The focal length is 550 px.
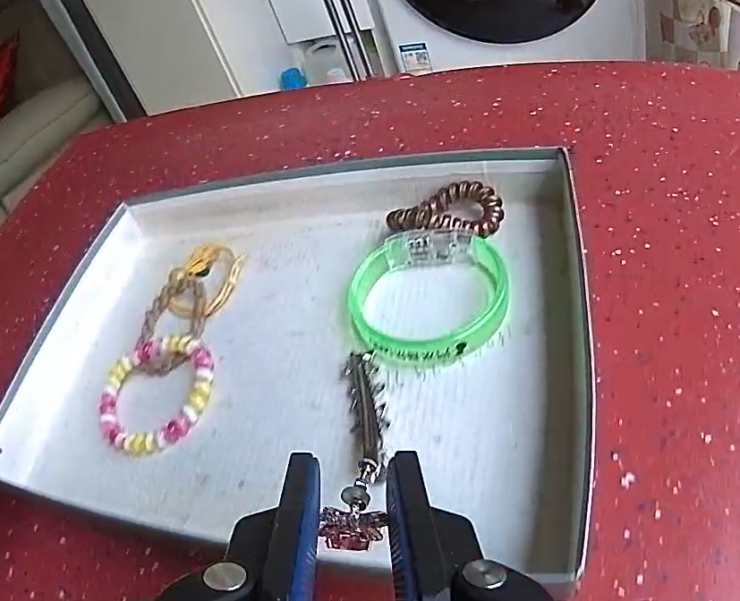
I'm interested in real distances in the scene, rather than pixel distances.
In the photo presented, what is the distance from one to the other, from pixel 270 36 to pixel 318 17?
4.99 inches

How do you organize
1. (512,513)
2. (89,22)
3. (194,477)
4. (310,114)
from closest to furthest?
(512,513) → (194,477) → (310,114) → (89,22)

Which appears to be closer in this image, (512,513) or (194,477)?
(512,513)

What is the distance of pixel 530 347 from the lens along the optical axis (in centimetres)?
22.9

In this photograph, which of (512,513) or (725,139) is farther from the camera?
(725,139)

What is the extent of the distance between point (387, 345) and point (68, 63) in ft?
4.486

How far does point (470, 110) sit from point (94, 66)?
107.3 centimetres

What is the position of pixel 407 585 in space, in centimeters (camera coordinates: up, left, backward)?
(-4.2, -0.6, -7.3)

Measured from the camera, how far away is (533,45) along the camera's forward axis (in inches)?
43.92

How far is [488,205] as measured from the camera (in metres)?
0.280

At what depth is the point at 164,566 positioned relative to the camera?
208 mm

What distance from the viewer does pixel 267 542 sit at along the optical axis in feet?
0.267

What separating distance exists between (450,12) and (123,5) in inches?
27.79

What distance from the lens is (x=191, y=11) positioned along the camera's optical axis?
0.947 metres

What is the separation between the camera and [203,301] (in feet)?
0.973

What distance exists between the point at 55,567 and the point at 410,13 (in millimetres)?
1242

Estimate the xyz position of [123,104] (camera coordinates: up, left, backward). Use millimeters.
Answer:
(476, 579, -1161)

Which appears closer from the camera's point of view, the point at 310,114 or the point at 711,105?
the point at 711,105

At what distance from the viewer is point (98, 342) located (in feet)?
1.029

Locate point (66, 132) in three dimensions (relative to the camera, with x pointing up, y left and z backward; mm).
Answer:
(396, 690, -1088)

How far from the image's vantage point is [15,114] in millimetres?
998

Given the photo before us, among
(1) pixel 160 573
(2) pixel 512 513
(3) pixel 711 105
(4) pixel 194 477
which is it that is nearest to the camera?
(2) pixel 512 513

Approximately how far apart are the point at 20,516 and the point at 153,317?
0.467 ft
